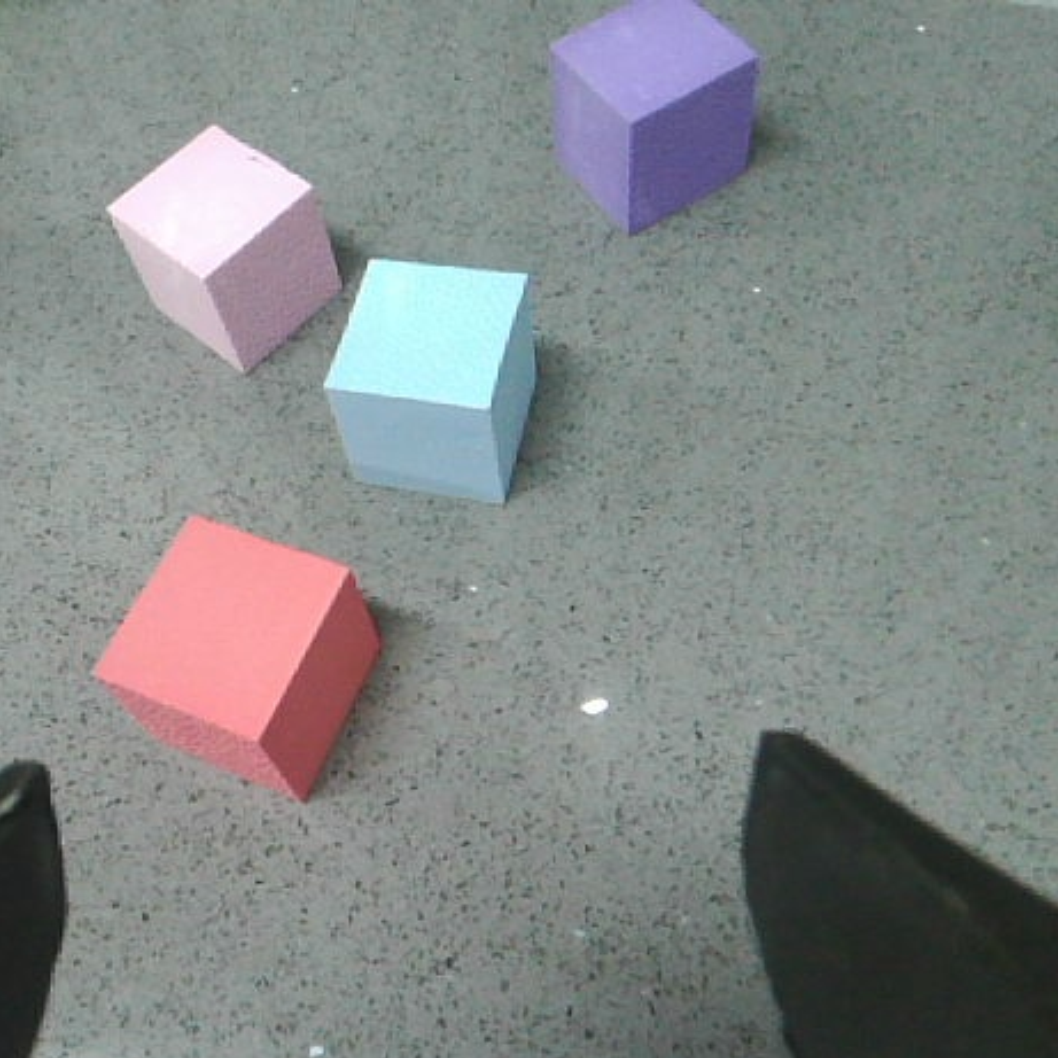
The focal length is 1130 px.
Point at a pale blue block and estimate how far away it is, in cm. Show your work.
Position in the image: (434, 375)
Edges: (413, 489), (448, 266)
Apparent size = √((448 − 413)² + (489 − 266)²) = 226 px
Real size ≈ 8.3 cm
Depth = focal length × real size ÷ apparent size = 1130 × 8.3 ÷ 226 = 41.5 cm
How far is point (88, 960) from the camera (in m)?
0.364
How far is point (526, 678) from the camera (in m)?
0.390
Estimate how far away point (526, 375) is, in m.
0.430
